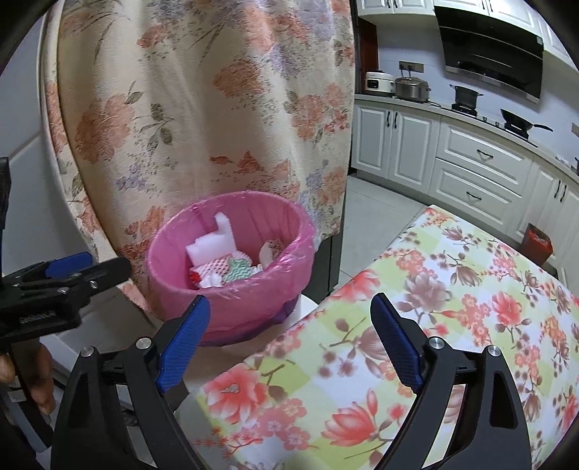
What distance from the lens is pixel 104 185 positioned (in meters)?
0.219

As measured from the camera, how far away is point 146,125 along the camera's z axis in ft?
0.818

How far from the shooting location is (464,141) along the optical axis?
1.048 metres

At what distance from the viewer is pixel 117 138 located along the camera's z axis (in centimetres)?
20.6

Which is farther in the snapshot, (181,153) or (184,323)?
(181,153)

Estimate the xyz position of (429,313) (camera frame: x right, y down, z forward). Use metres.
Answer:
(0.186, 0.101, 0.247)

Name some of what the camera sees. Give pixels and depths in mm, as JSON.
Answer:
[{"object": "bench", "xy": [452, 289], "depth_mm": 269}]

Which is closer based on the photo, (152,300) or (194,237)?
(152,300)

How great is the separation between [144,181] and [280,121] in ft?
0.837

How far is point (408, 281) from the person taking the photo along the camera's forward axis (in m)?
0.295

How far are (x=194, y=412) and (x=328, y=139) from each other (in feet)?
1.929

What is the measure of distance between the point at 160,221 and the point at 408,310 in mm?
396

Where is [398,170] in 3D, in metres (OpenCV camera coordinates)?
(0.864, -0.552, 1.580)

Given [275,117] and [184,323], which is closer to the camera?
[184,323]

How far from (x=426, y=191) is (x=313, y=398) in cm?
172.6

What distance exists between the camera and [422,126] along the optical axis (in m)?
1.243

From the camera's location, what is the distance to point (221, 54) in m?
0.249

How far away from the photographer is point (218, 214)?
39.5cm
